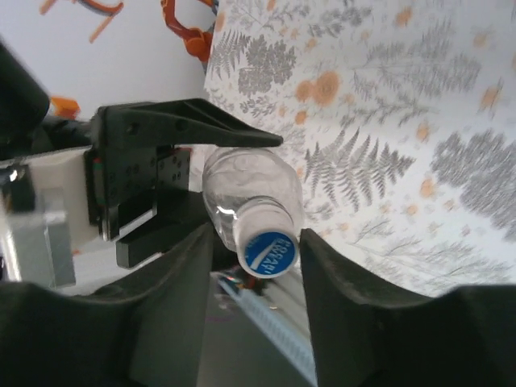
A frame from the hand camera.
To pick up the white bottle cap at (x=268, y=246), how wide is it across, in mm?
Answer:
Maybe 28 millimetres.
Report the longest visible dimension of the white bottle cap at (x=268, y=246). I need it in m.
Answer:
It comes to about 0.041 metres.
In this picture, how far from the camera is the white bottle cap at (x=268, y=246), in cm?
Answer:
Close to 14.6 centimetres.
